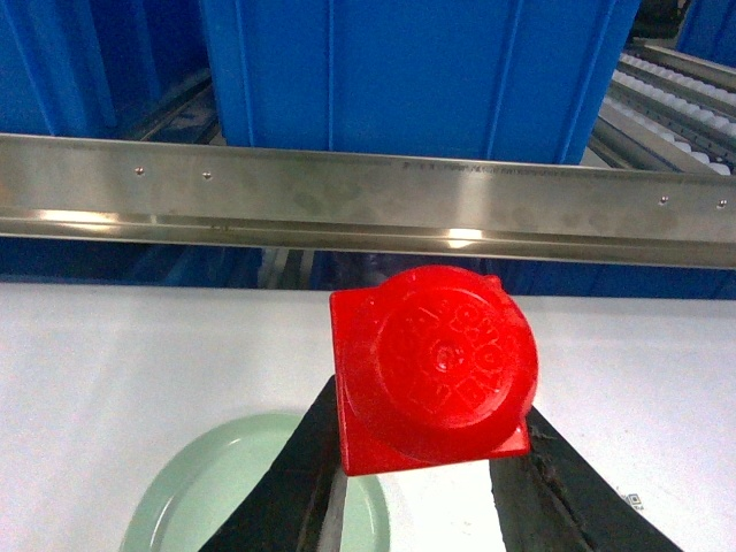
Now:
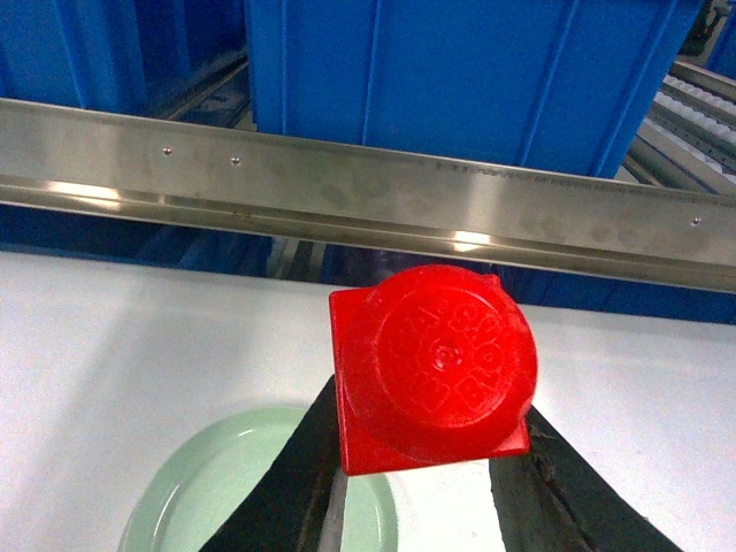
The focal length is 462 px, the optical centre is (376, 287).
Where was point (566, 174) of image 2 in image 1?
[531, 163]
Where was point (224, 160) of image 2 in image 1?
[196, 176]
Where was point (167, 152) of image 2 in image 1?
[139, 172]
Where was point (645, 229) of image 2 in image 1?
[615, 211]
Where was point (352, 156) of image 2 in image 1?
[321, 163]
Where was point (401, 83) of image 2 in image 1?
[362, 87]
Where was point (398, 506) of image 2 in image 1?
[390, 502]
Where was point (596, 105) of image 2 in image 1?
[553, 94]
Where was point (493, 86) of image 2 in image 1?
[452, 84]
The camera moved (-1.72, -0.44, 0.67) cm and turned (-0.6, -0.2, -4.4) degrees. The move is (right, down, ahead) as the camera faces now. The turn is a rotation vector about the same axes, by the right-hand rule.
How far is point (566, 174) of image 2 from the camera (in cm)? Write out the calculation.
Same point in image 1: (531, 163)
Lens distortion: small
Without the rotation = (531, 163) rotated by (0.6, 0.2, 4.4) degrees = (543, 170)
Shift in x = 543 - 566 = -23 px
Pixels from centre = 543 - 376 = 167 px
Depth = (focal length * move right - pixels from centre * move ahead) / shift = (462 * (-1.72) - 167 * 0.67) / (-23) = (-794.64 - 111.89) / (-23) = -906.53 / (-23) = 39.4 cm
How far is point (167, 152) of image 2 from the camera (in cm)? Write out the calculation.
Same point in image 1: (139, 172)
Lens distortion: small
Without the rotation = (139, 172) rotated by (0.6, 0.2, 4.4) degrees = (150, 149)
Shift in x = 150 - 167 = -17 px
Pixels from centre = 150 - 376 = -226 px
Depth = (focal length * move right - pixels from centre * move ahead) / shift = (462 * (-1.72) - (-226) * 0.67) / (-17) = (-794.64 - (-151.42)) / (-17) = -643.22 / (-17) = 37.8 cm
